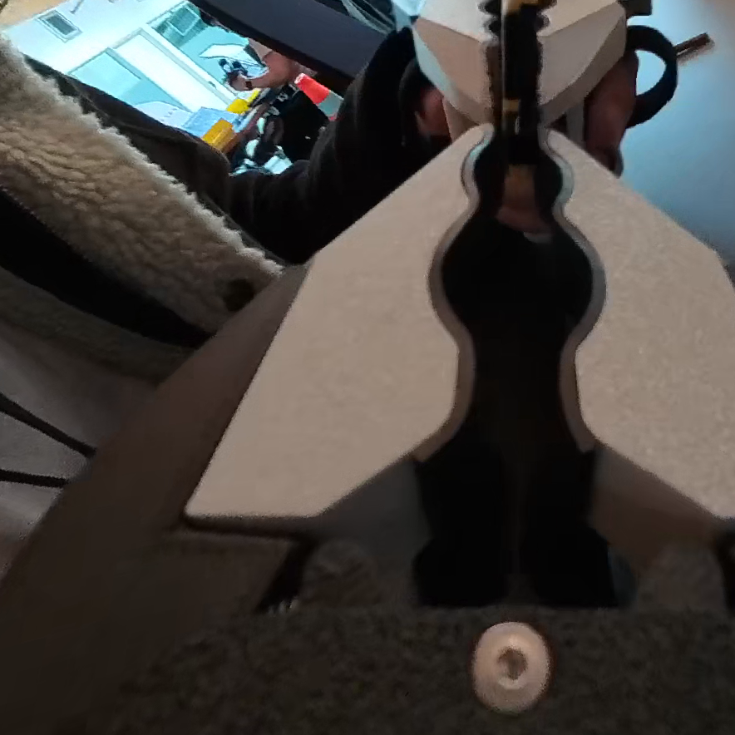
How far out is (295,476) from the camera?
75 millimetres

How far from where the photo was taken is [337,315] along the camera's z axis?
0.09 metres

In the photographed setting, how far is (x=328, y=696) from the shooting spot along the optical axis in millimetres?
57

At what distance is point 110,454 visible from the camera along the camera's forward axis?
82 mm

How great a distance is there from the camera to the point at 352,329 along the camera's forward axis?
3.47 inches

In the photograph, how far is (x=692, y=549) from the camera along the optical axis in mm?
61

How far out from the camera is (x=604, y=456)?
0.07 metres

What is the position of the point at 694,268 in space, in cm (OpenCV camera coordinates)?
(4.6, -1.3, 8.5)

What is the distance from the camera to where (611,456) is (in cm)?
6.9

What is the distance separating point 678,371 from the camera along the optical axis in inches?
2.95
